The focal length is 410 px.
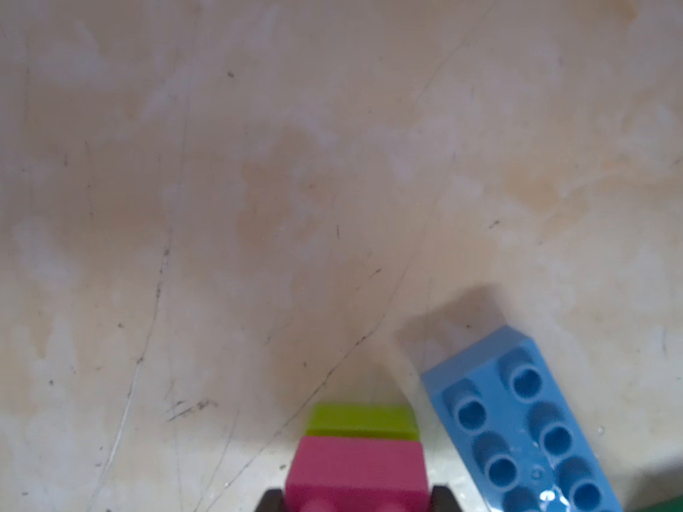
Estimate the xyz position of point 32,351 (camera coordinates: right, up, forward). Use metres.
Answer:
(-0.099, -0.029, 0.133)

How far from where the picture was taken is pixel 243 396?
12.9cm

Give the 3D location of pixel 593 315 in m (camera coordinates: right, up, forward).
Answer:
(0.078, -0.018, 0.123)

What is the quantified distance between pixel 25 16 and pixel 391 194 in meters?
0.124

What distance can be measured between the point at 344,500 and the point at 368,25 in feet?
0.398

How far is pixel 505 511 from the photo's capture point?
10.6 cm

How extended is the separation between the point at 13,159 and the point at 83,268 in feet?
0.126

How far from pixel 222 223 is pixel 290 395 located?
0.182ft

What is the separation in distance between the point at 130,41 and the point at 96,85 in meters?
0.016

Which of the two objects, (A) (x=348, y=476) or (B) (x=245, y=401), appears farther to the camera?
(B) (x=245, y=401)

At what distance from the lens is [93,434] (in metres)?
0.132

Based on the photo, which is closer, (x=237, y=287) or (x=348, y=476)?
(x=348, y=476)

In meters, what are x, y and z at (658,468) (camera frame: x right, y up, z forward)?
(0.100, -0.063, 0.122)

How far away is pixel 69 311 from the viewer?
0.435 feet

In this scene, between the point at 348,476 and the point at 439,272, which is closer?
the point at 348,476

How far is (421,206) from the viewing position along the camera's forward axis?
126 mm

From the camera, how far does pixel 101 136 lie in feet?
0.432

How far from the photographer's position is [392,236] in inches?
4.97

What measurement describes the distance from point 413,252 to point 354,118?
43 mm

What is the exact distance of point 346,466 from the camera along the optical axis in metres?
0.092

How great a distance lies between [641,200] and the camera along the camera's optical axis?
0.122 meters
